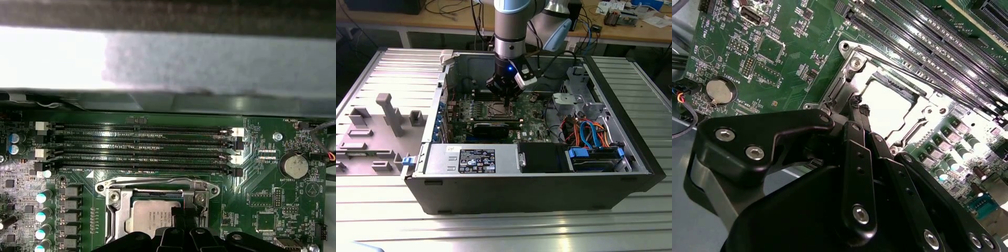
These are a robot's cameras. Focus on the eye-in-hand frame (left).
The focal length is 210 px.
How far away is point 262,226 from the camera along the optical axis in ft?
0.572

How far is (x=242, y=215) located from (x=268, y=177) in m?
0.039

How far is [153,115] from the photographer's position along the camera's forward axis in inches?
6.71

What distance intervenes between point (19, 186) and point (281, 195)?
21.9 cm

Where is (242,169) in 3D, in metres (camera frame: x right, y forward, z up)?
(0.060, 0.166, -0.032)

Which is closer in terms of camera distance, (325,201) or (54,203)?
(54,203)

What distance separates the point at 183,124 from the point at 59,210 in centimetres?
12.4

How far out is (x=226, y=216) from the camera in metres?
0.173

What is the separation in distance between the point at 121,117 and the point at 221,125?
0.083m

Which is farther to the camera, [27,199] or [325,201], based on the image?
[325,201]

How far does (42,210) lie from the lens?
169 mm

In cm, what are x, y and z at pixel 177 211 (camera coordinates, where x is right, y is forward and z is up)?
(0.7, 15.0, -6.0)

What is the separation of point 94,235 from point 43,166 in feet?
0.232

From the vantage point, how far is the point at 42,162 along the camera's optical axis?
0.152 m

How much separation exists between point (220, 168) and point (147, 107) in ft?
0.255

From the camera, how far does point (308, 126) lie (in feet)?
0.569

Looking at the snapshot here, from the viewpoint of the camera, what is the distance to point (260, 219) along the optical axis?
17.4 centimetres

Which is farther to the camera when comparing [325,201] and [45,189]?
[325,201]

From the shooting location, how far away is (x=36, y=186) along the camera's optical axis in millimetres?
170

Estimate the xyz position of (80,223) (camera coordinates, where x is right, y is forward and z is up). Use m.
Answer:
(-0.073, 0.170, -0.078)

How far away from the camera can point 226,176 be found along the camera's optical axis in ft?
0.569
